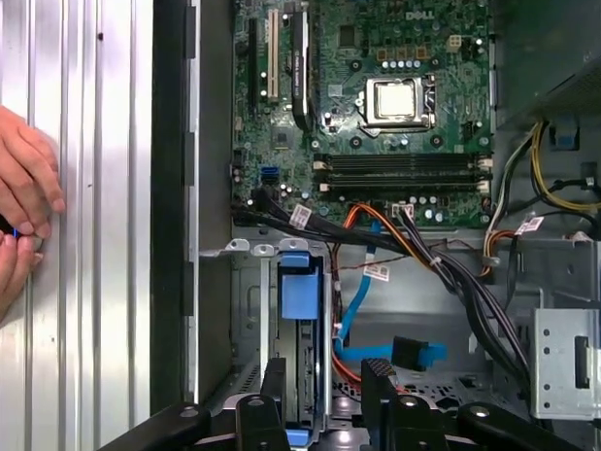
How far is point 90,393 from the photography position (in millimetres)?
412

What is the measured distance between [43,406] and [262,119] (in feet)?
1.285

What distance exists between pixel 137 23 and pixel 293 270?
356 millimetres

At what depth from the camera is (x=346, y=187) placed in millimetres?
361

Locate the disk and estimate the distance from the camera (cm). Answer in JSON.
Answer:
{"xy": [295, 301], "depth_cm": 23.2}

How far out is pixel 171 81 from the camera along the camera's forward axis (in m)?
0.225

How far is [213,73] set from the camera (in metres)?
0.314

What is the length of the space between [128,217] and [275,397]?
35.4 cm

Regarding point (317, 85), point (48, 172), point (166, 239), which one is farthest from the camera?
point (48, 172)

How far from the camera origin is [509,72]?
342 millimetres

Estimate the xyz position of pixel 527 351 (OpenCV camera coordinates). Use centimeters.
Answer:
(14.2, 7.9, 23.8)

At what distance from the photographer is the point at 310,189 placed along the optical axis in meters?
0.373

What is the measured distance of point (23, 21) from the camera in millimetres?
431

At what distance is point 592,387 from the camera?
0.685 feet

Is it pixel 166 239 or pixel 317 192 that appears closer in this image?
pixel 166 239

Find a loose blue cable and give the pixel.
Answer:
[380, 349]

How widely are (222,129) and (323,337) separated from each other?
0.210 m

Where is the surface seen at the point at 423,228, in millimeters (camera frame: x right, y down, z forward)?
(118, 3, 366)

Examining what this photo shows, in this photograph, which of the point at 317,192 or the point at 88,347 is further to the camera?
the point at 88,347
